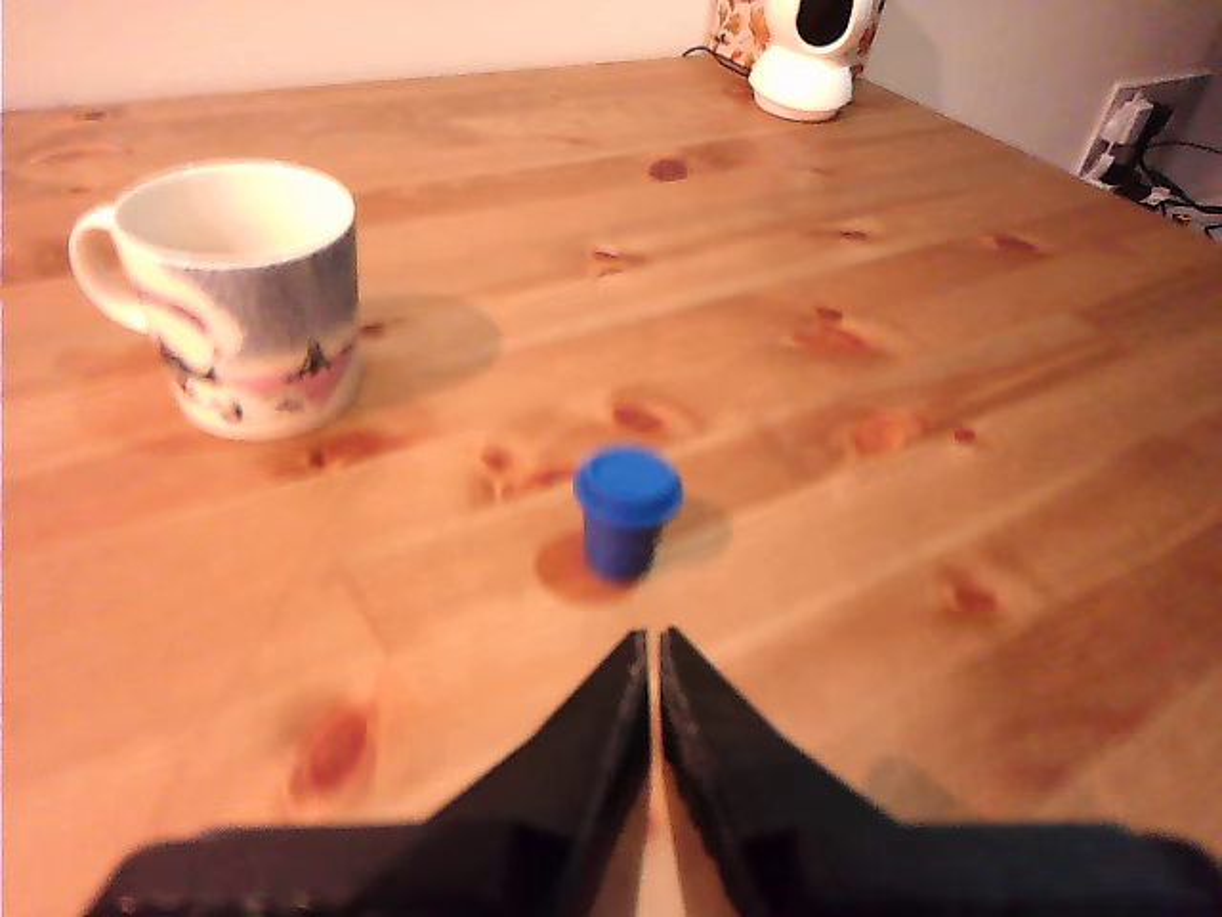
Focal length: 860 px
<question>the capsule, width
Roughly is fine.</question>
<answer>3 cm</answer>
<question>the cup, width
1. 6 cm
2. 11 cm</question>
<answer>2.</answer>
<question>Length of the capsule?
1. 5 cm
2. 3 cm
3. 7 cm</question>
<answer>1.</answer>
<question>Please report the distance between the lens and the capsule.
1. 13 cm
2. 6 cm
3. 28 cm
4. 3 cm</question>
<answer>3.</answer>
